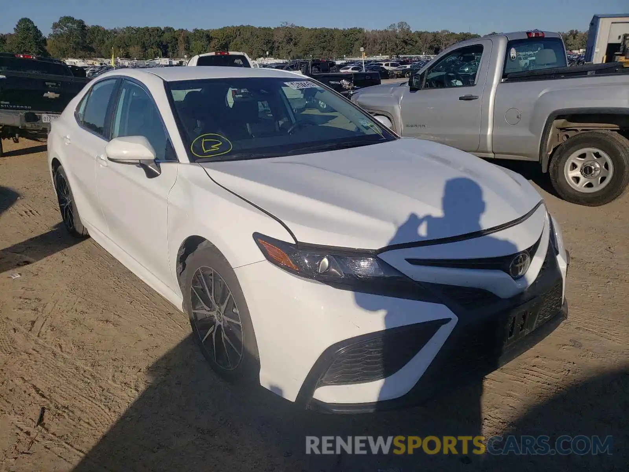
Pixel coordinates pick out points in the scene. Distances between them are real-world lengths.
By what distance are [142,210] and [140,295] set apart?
3.64ft

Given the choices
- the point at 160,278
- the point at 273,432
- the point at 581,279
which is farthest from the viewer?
the point at 581,279

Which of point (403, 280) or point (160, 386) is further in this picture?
point (160, 386)

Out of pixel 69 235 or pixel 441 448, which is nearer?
pixel 441 448

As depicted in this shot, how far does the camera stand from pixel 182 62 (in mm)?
34219

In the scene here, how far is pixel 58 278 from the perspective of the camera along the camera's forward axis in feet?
14.4

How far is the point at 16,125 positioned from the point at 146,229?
23.5ft

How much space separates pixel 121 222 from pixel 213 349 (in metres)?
1.31

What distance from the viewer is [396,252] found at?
2.19m

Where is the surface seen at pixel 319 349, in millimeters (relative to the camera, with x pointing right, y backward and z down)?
(20, -2125, 469)

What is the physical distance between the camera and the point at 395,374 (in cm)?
217

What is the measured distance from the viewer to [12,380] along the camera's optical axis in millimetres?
3031

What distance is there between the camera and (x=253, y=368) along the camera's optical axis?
7.97 ft

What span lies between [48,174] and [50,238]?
354 cm

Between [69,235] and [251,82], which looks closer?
[251,82]

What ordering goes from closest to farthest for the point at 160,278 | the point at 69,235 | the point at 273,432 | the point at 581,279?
1. the point at 273,432
2. the point at 160,278
3. the point at 581,279
4. the point at 69,235

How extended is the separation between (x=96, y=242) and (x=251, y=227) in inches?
115

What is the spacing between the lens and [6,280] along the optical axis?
4.36 meters

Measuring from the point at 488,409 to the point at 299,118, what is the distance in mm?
2243

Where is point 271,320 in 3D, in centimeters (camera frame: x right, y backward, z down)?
(-19, -225, 37)

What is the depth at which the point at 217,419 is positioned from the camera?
2.65 meters

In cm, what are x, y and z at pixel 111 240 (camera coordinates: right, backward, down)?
(-157, -396, 4)

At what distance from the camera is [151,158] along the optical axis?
297cm
